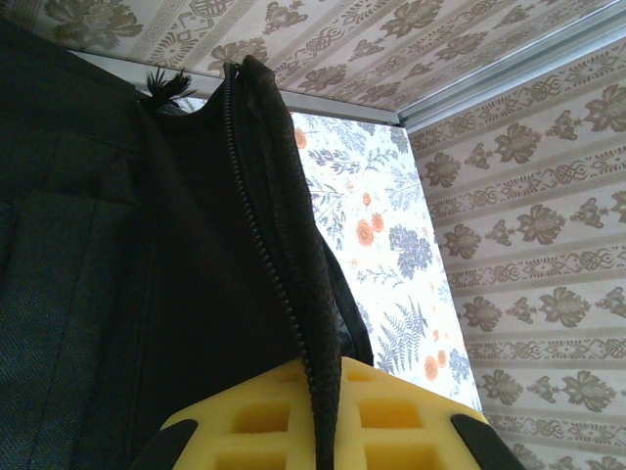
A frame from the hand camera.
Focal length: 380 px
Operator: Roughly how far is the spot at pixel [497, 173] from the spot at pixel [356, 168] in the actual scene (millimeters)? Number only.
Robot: 279
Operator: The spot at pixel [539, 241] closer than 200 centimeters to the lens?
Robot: Yes.
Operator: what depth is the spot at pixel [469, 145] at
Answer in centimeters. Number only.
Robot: 68.5
